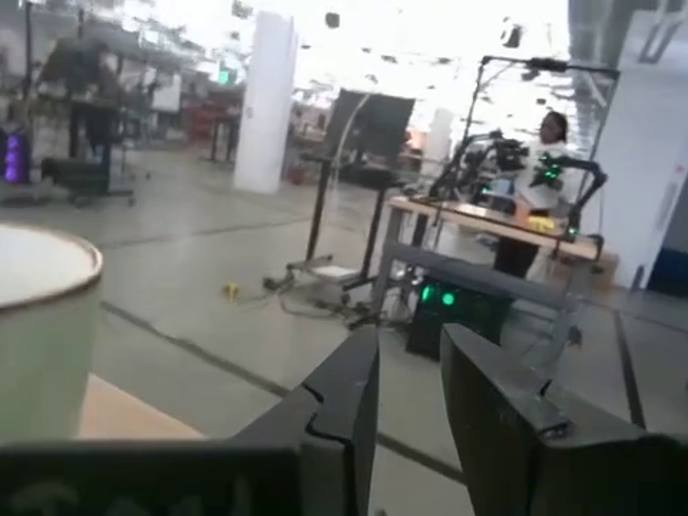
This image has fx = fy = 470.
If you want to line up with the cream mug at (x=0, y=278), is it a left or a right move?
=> left
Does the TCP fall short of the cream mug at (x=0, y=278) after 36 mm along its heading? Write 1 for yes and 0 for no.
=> 1
